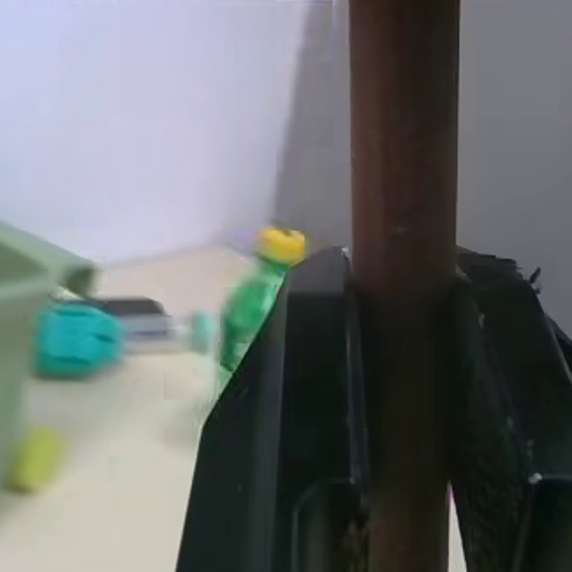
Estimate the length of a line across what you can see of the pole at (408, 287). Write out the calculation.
Actual size ≈ 1.1 cm
Opposite edges: (356, 287), (449, 287)
Size in the image = 449 - 356 = 93 px
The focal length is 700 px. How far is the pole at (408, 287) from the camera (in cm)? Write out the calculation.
Depth = focal length × actual size / size in the image = 700 × 1.1 / 93 = 8.3 cm
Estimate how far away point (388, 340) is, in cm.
8.0
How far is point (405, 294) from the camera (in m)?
0.079
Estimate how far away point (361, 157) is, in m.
0.080
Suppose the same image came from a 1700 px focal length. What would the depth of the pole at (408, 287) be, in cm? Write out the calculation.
Depth = focal length × actual size / size in the image = 1700 × 1.1 / 93 = 20.1 cm
